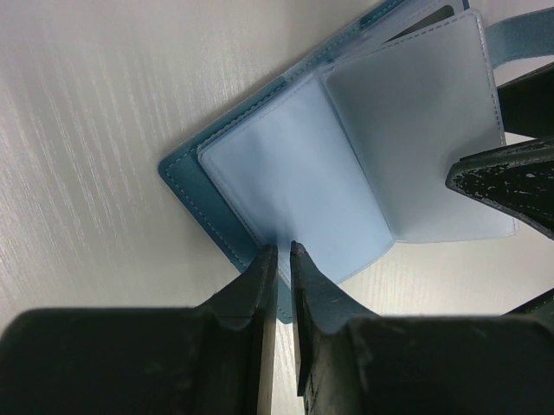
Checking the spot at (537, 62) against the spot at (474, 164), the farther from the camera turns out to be the spot at (537, 62).
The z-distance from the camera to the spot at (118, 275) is 5.1 inches.
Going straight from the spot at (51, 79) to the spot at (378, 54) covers 4.3 inches.
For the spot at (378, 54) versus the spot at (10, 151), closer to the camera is the spot at (10, 151).
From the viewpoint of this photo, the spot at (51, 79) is 4.0 inches away.
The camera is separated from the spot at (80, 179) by 4.4 inches.
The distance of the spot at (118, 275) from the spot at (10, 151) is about 2.1 inches.
